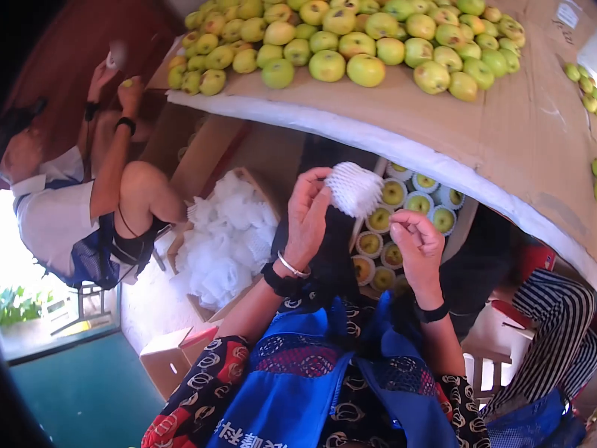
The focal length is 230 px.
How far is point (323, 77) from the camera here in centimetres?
35.6

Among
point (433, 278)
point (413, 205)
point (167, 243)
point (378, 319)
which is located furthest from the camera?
point (167, 243)

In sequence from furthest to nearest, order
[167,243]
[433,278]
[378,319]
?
[167,243] > [378,319] > [433,278]

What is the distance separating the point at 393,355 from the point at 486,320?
736 millimetres

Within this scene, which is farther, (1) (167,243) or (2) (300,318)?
(1) (167,243)

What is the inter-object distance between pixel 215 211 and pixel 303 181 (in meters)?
0.392

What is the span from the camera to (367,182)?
308 millimetres

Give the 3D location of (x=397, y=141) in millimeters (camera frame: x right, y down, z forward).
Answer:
(166, -144, 350)

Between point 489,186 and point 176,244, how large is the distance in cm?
84.2

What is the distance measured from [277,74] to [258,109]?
8.4cm

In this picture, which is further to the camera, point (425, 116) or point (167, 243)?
point (167, 243)

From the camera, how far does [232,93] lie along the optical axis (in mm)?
443

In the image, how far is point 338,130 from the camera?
38.0 centimetres

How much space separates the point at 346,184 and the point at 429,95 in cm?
25.2

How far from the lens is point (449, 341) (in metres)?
0.259

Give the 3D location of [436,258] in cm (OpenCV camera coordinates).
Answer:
(17.8, 4.5, 25.6)

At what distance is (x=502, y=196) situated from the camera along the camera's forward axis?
0.286 metres

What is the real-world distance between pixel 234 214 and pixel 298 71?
1.225 ft

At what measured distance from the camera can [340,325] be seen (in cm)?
32.8

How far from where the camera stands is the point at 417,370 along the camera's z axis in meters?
0.210

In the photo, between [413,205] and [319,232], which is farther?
[413,205]

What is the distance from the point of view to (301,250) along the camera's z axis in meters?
0.308

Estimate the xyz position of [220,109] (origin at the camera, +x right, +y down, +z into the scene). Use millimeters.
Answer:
(-185, -256, 453)
